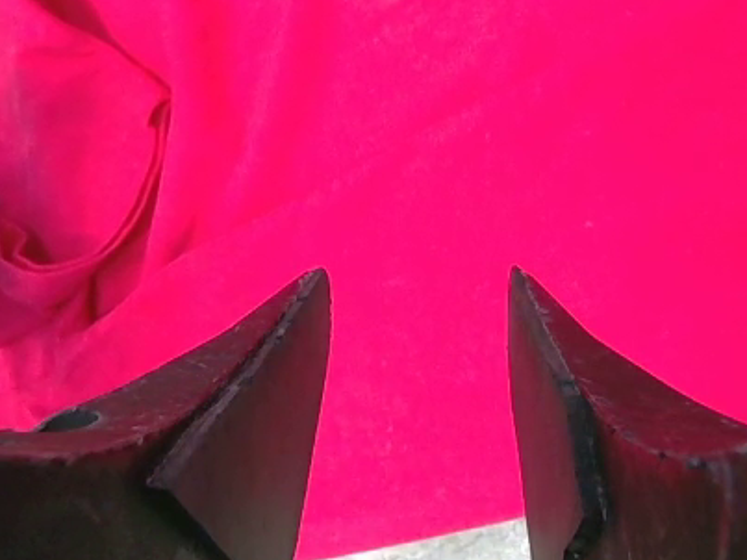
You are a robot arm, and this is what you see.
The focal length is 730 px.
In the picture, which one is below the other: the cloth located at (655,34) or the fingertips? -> The fingertips appear below the cloth located at (655,34) in the picture.
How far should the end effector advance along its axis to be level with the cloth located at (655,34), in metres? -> 0.095 m ahead.
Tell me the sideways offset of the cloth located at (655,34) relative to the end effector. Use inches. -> It comes to 2.7 in right.
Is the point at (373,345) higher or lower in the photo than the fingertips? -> The point at (373,345) is lower in the photo.
